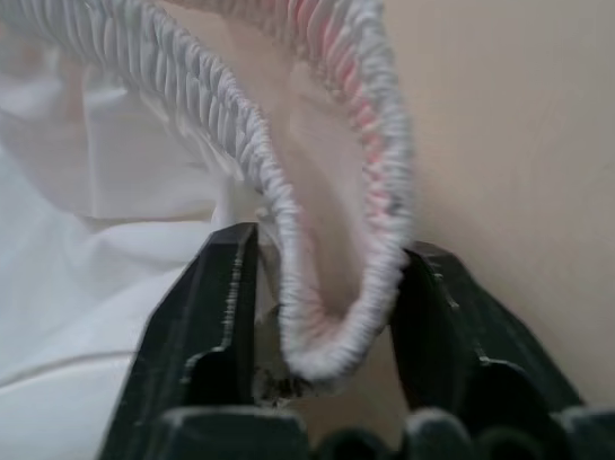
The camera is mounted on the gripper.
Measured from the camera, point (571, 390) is 6.6 centimetres away.
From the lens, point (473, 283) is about 7.2 centimetres away.
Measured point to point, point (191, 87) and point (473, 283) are 6.8 centimetres apart.
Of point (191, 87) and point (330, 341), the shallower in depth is point (330, 341).
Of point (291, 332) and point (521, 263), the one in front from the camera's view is point (291, 332).
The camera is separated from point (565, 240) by 14.8 centimetres.
